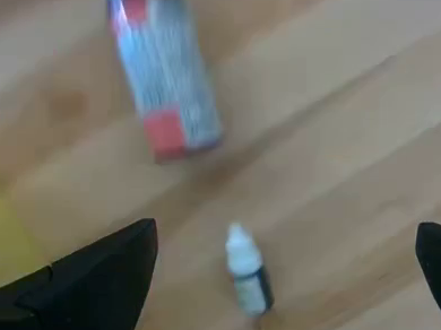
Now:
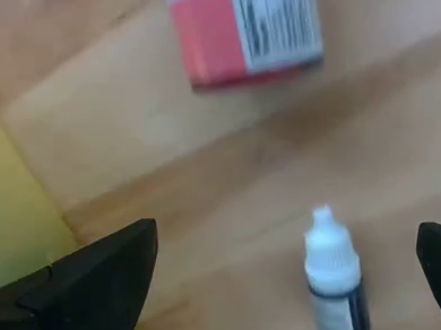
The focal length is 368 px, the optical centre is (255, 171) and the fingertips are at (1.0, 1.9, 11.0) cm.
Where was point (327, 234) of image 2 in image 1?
[239, 237]
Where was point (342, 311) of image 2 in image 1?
[254, 285]
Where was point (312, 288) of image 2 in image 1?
[233, 277]
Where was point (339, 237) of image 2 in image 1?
[247, 238]
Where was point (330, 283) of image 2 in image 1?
[245, 266]
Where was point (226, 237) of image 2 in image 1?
[174, 257]
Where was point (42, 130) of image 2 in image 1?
[37, 198]
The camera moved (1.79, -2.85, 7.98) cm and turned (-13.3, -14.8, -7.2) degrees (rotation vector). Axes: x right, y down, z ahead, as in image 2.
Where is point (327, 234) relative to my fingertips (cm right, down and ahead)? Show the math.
In image 1: (239, 237)
Lens distortion: small
Corrected for the turn = (239, 237) rotated by (13.3, 14.8, 7.2) degrees = (332, 155)
Shift in y = 155 − 234 = -79 px
Pixels from centre = 155 − 171 = -16 px
Depth = (focal length × move down − pixels from centre × move ahead) / shift = (368 × (-2.85) − (-16) × 7.98) / (-79) = (-1048.8 − (-127.68)) / (-79) = -921.12 / (-79) = 11.7 cm
Right of the camera = (x − centre x) × depth / focal length = (327 − 255) × 11.7 / 368 = 2.3 cm
Down from the camera = (y − centre y) × depth / focal length = (234 − 171) × 11.7 / 368 = 2.0 cm
Offset = (right, down, depth) − fingertips = (2.3, 2.0, 11.7) − (1.0, 1.9, 11.0) = (1.3, 0.1, 0.7) cm
Is that point where the fingertips would close? maybe
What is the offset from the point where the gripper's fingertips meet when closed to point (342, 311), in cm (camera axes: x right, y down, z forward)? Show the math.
In image 1: (254, 285)
Lens distortion: small
Corrected for the turn = (254, 285) rotated by (13.3, 14.8, 7.2) degrees = (340, 203)
Shift in y = 203 − 311 = -108 px
Pixels from centre = 203 − 171 = 32 px
Depth = (focal length × move down − pixels from centre × move ahead) / shift = (368 × (-2.85) − 32 × 7.98) / (-108) = (-1048.8 − 255.36) / (-108) = -1304.16 / (-108) = 12.1 cm
Right of the camera = (x − centre x) × depth / focal length = (342 − 255) × 12.1 / 368 = 2.9 cm
Down from the camera = (y − centre y) × depth / focal length = (311 − 171) × 12.1 / 368 = 4.6 cm
Offset = (right, down, depth) − fingertips = (2.9, 4.6, 12.1) − (1.0, 1.9, 11.0) = (1.9, 2.7, 1.1) cm
Is that point where the fingertips would close? no
